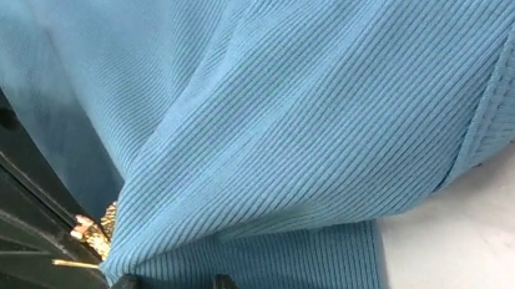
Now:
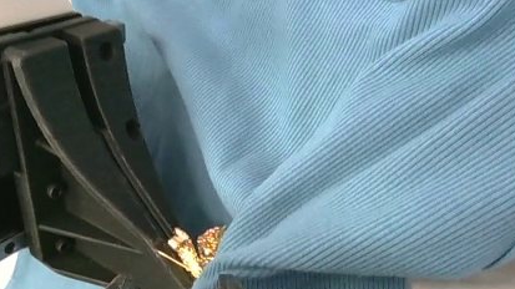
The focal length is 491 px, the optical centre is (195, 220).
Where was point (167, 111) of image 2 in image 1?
[67, 92]
